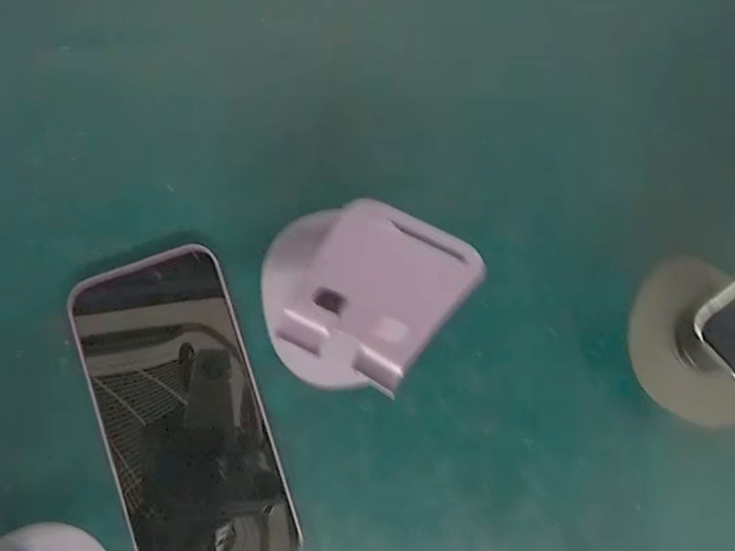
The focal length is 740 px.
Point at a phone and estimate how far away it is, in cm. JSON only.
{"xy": [159, 340], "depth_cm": 35.3}
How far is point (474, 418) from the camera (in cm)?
37.4
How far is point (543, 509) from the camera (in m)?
0.370
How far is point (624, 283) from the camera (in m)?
0.407
